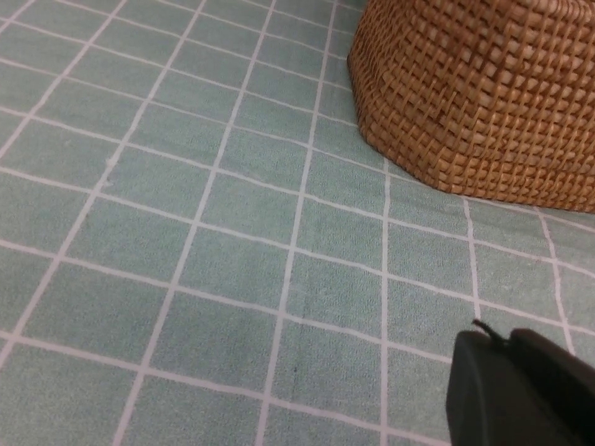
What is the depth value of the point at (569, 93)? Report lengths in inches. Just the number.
11.3

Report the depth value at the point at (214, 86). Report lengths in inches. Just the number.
13.5

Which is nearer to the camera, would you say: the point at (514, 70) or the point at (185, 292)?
point at (185, 292)

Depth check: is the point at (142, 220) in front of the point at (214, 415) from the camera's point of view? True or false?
false

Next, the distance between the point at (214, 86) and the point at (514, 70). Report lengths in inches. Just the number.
6.6

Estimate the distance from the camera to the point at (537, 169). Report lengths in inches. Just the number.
12.6

